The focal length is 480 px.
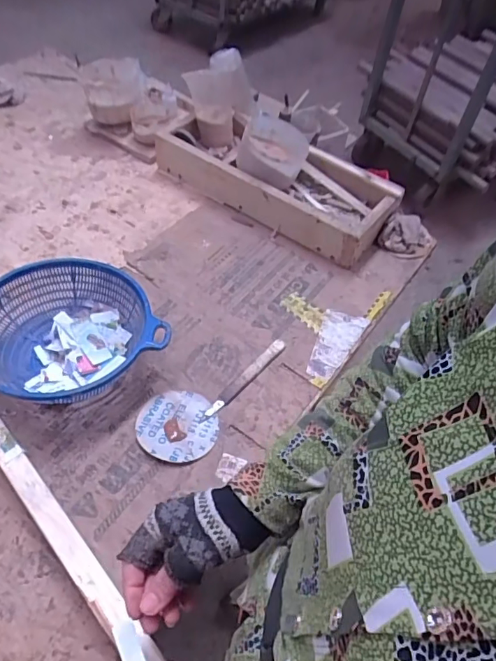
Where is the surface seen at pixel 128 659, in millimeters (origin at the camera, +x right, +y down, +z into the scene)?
(-96, 264, 388)

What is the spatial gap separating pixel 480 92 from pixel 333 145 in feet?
2.927

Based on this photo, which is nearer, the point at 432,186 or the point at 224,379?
the point at 224,379

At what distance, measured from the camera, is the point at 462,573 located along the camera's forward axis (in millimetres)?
216

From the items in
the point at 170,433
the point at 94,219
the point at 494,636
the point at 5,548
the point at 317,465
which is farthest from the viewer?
the point at 94,219

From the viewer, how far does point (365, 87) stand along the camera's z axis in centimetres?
234.3

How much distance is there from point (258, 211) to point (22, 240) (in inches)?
18.35

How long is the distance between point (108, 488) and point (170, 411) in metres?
0.136

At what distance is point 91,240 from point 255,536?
714 millimetres

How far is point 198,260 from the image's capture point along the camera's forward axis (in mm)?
932

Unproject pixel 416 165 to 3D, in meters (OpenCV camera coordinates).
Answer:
(0.774, -0.755, 2.217)

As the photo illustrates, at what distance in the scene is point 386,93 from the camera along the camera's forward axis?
231.9 cm

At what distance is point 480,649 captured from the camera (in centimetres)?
19.9

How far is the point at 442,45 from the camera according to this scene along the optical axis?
2027 millimetres

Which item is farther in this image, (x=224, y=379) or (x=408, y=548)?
(x=224, y=379)

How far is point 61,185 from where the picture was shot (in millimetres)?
1066

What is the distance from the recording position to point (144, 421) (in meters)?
0.704

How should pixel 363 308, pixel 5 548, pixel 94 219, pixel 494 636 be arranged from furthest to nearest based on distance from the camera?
pixel 94 219, pixel 363 308, pixel 5 548, pixel 494 636

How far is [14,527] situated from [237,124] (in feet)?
3.069

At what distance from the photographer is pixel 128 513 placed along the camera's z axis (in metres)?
0.623

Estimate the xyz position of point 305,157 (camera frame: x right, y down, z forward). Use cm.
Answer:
(12.2, -36.7, 102.6)

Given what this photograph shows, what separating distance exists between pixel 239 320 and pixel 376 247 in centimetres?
33.9
